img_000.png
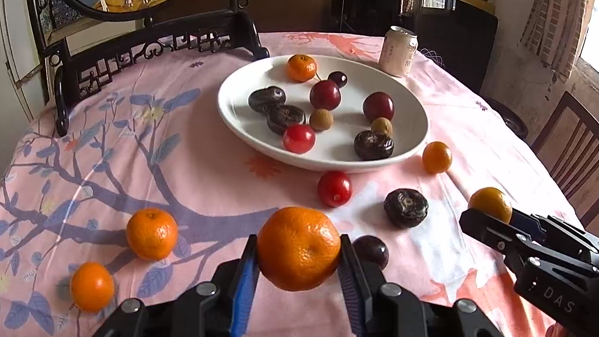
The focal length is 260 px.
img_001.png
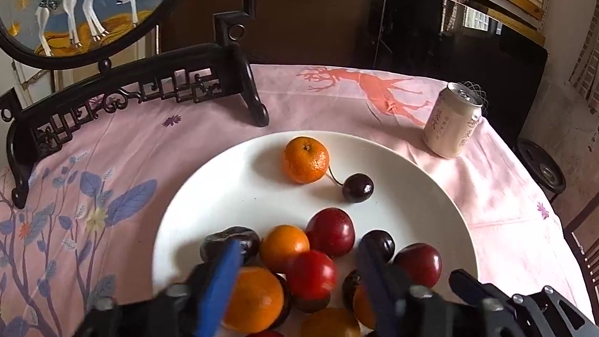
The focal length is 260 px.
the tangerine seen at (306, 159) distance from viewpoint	23.2 centimeters
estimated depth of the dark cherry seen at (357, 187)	22.8 centimeters
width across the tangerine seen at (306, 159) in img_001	4.4 centimeters
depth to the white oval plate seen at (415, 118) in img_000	29.6 centimeters
